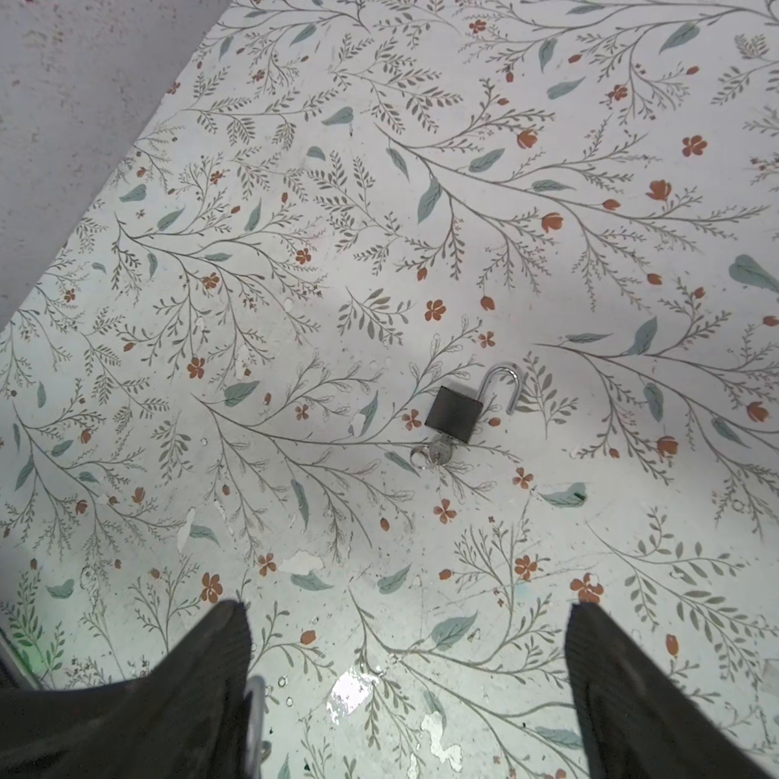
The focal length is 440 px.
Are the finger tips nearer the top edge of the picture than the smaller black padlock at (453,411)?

No.

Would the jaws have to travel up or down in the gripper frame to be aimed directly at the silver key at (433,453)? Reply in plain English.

In the gripper's own frame, pointing straight at the silver key at (433,453) requires the gripper to move down.

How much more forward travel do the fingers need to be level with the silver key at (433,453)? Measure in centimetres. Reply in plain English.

Roughly 18.0 centimetres.

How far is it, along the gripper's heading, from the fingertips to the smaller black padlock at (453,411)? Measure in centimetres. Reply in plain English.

I'd say 19.0 centimetres.

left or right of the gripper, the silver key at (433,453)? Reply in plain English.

Right.

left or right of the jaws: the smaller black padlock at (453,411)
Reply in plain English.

Right, I think.

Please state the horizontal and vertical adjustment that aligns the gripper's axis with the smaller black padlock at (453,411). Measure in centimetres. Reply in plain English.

The gripper should go 3.3 centimetres right and 6.2 centimetres down.

